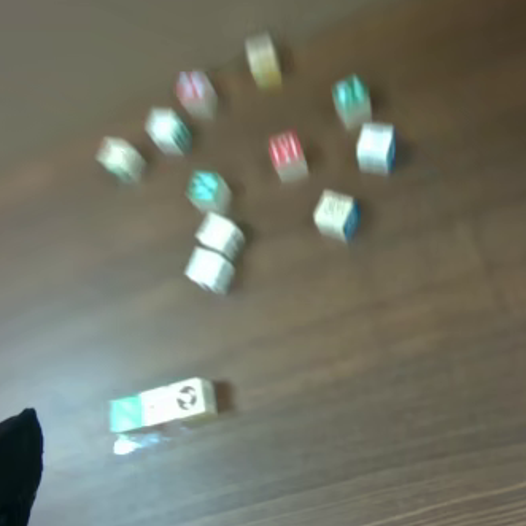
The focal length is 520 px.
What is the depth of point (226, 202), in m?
0.556
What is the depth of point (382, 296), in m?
0.473
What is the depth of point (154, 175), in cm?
59.7
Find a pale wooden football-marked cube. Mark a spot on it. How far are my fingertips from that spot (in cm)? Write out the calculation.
Where the fingertips would meet: at (287, 443), depth ≈ 9.5 cm
Pale wooden football-marked cube: at (337, 213), depth ≈ 48.1 cm
Forward = object depth - fingertip depth = 48.1 - 9.5 = 38.6 cm
Right of the fingertips ≈ 4.6 cm
Down from the fingertips ≈ -7.2 cm
Distance = sqrt(forward^2 + right^2 + down^2) = sqrt(38.6^2 + 4.6^2 + (-7.2)^2) = 39.5 cm
